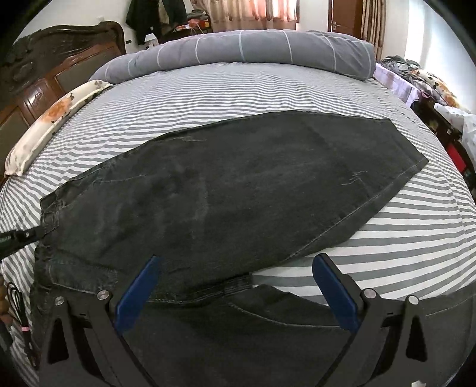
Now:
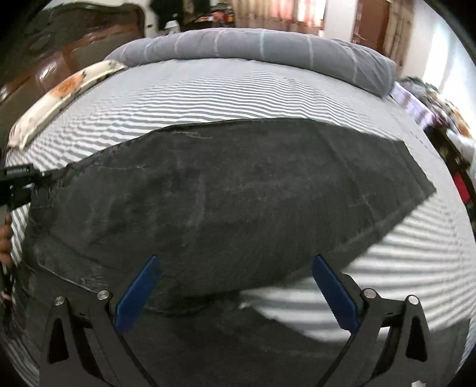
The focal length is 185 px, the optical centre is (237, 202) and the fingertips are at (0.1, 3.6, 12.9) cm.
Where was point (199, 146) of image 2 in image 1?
[195, 149]
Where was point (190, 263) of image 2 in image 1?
[200, 254]
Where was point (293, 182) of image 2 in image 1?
[286, 170]
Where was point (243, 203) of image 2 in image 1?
[242, 194]
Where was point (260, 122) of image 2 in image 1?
[249, 120]
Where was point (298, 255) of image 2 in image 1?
[300, 234]
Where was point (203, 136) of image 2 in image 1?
[197, 139]
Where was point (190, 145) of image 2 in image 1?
[186, 149]
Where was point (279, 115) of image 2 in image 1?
[266, 111]
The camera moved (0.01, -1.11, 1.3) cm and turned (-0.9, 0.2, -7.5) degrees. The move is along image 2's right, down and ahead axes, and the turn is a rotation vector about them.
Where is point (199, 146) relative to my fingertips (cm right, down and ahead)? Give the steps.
In image 1: (195, 149)
Lens distortion: small
Corrected for the turn = (195, 149) rotated by (0.9, -0.2, 7.5) degrees = (202, 141)
Shift in y = 141 - 146 = -5 px, too small to triangulate
Estimated depth: about 22.5 cm
Right of the camera: about -4.8 cm
Down from the camera: about -7.1 cm
From the fingertips = (right, down, depth) - fingertips = (-4.8, -7.1, 22.5) - (0.1, 3.6, 12.9) = (-4.9, -10.7, 9.6) cm
Would the fingertips close on that exact spot? no
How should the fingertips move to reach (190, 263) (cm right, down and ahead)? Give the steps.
In image 1: (200, 254)
Lens distortion: too large to triangulate
Estimated depth: about 14.1 cm
Right of the camera: about -3.7 cm
Down from the camera: about 4.9 cm
From the fingertips = (right, down, depth) - fingertips = (-3.7, 4.9, 14.1) - (0.1, 3.6, 12.9) = (-3.8, 1.3, 1.2) cm
Would the fingertips close on that exact spot? maybe
